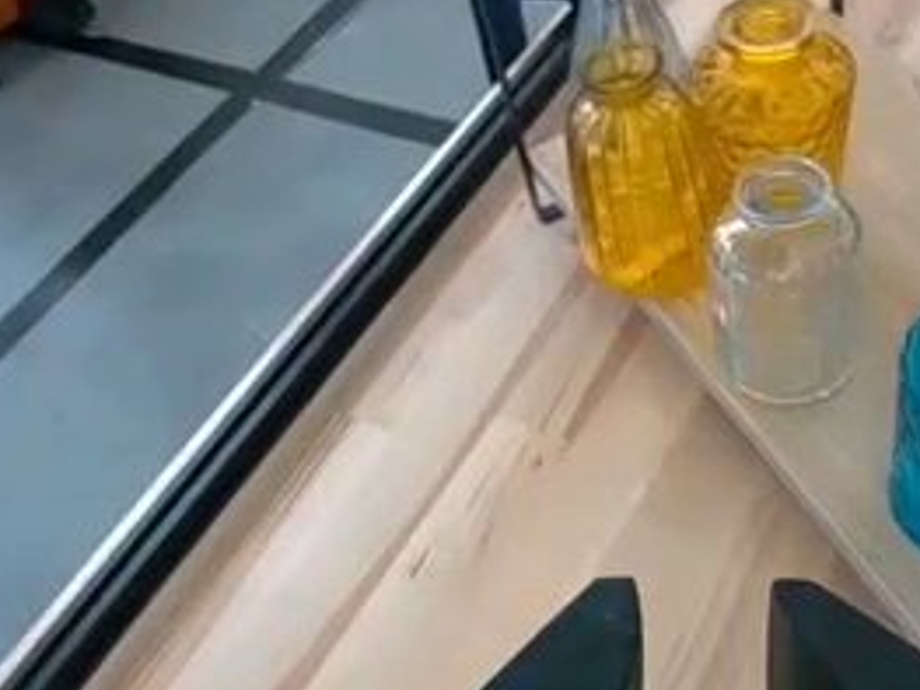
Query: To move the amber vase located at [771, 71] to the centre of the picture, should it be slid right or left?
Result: left
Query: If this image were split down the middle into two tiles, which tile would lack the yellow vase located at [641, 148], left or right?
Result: left
